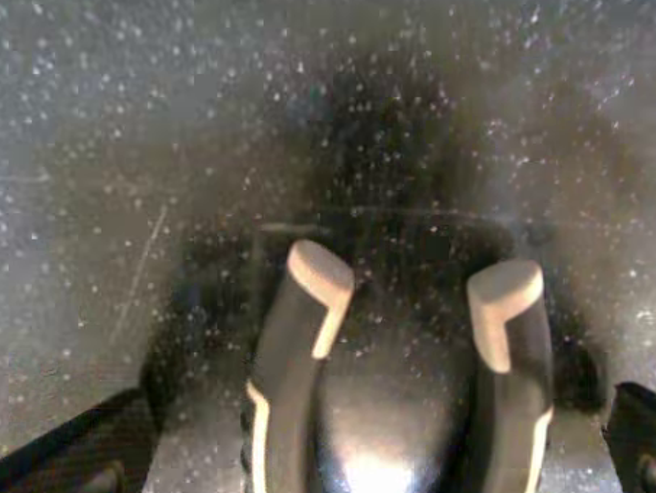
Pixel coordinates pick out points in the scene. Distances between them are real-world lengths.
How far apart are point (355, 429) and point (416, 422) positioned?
0.52 inches

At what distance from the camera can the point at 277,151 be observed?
8.8 centimetres

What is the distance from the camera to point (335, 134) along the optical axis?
3.40 inches

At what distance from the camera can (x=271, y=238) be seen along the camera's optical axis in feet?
0.300

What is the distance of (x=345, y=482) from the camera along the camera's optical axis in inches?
4.11

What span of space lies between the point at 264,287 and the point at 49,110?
0.050 metres

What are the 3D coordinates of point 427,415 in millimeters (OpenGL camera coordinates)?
(22, -36, -100)

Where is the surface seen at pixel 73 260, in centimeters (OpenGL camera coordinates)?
(-4.9, -0.3, -9.4)

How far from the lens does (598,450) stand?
101 millimetres

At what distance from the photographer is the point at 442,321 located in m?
0.094

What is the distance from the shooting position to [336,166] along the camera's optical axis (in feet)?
0.288

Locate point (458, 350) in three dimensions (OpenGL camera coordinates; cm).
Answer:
(2.7, -2.2, -9.6)

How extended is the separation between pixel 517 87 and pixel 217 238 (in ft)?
0.206

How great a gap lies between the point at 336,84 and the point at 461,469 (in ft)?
0.277

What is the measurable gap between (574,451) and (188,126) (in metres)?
0.106

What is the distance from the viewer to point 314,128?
0.086 meters

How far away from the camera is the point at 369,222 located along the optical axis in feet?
0.295

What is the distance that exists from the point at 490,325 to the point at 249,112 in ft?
0.190
